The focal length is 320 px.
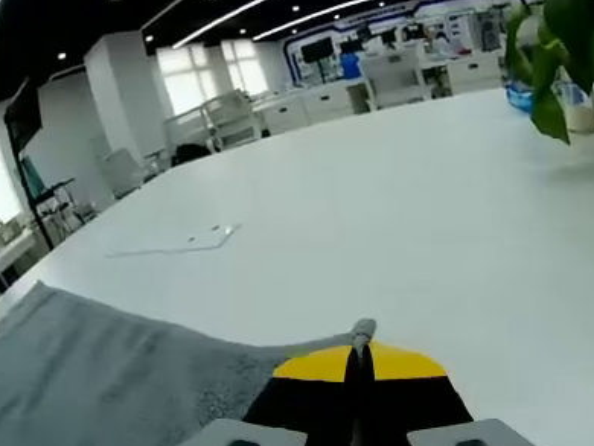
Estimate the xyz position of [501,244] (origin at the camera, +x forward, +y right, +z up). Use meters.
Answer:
(0.191, 0.140, -0.017)

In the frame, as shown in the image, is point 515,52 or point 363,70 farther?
point 363,70

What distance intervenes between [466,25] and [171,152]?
3.22m

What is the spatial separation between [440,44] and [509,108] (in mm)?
5578

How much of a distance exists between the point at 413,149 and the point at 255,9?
20.032 ft

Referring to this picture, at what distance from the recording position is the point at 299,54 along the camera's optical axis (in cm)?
564.7

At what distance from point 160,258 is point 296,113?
8.063 feet

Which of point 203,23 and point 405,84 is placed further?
point 203,23

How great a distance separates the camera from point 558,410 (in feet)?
0.27

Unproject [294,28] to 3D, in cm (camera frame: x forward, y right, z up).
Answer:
(555.5, -17.1, 382.0)

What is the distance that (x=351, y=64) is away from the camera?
3.00 m

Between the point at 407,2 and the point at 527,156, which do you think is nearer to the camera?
the point at 527,156

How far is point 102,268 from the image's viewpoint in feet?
1.45

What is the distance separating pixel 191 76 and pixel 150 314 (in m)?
6.23

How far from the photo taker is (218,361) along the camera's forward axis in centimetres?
19.3

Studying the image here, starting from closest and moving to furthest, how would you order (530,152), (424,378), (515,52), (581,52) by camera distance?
(424,378) < (581,52) < (515,52) < (530,152)

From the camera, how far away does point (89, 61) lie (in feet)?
11.94

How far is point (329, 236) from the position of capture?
29.2 cm

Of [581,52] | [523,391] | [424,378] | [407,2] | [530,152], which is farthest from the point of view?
[407,2]

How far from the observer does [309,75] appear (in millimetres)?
5647

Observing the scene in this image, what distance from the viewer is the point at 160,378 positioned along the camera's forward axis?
194 mm

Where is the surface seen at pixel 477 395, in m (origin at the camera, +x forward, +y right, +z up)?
(0.112, 0.076, -0.079)

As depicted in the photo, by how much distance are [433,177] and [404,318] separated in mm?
205
